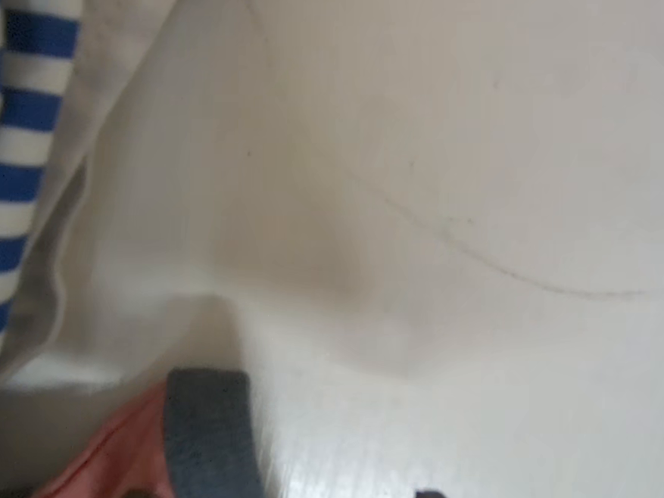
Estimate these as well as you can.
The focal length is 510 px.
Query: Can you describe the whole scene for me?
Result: A pale, smooth surface with a long, faint curved line and a few small specks fills most of the view. Striped material with a plain pale border runs down the left side, and something reddish with a dark grey edge sits at the lower left. Soft shadows fall across the surface.
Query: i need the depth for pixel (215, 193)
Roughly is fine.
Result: Roughly 0.11 metres.
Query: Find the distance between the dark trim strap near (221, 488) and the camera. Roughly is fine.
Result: Somewhere near 0.10 metres.
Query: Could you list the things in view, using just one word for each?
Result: Fabric, strap, surface
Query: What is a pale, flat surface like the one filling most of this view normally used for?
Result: Resting things on
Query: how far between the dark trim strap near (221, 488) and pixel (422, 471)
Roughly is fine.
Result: Looks like 0.05 metres.
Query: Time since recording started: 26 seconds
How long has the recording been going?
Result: 26 seconds
